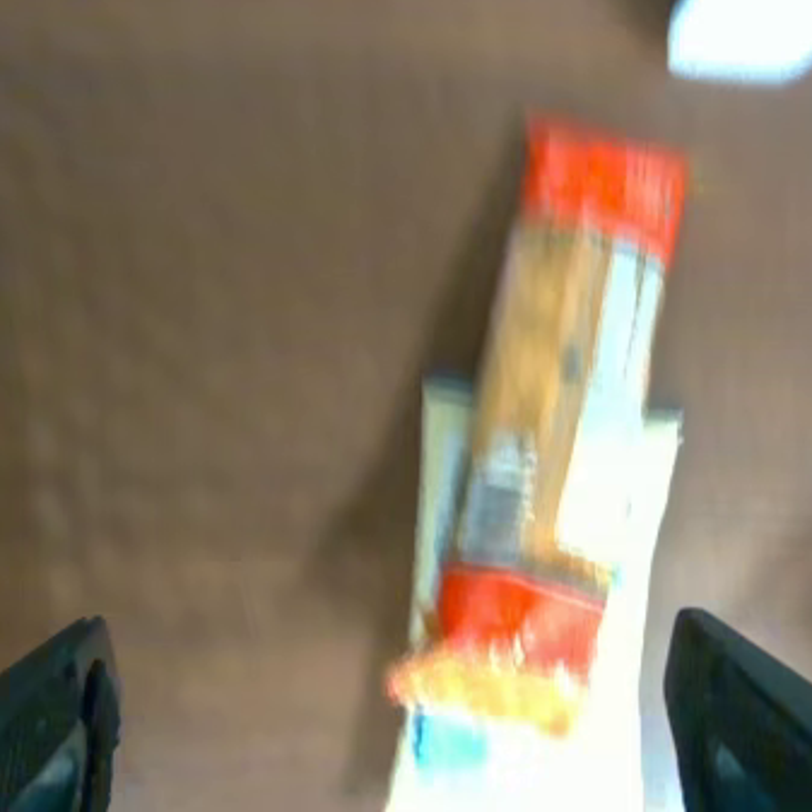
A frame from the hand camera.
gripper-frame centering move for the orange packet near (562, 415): Right 82 mm, down 116 mm.
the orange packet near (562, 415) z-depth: 392 mm.
